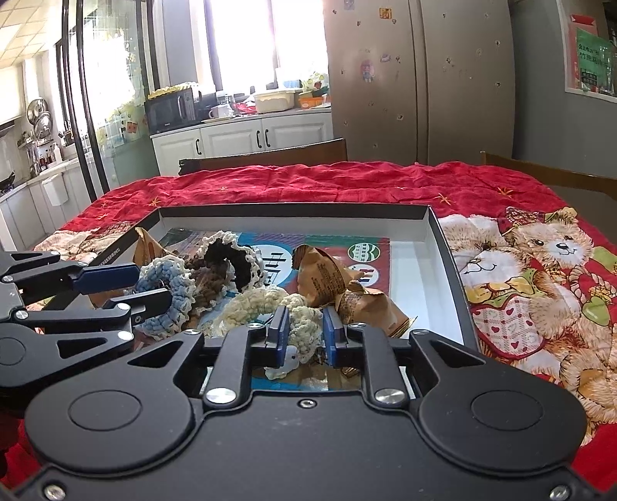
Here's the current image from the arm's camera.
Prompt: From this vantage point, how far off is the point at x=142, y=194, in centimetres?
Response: The depth is 50.6 centimetres.

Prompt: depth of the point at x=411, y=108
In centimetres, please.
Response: Roughly 111.7 centimetres.

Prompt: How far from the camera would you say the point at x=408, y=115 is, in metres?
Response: The depth is 1.135 metres.

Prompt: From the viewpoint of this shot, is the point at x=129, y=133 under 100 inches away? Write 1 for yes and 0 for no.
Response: 1

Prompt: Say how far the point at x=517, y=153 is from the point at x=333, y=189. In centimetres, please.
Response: It comes to 127.6 centimetres.

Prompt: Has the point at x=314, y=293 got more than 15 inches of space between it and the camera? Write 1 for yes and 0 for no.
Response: 0

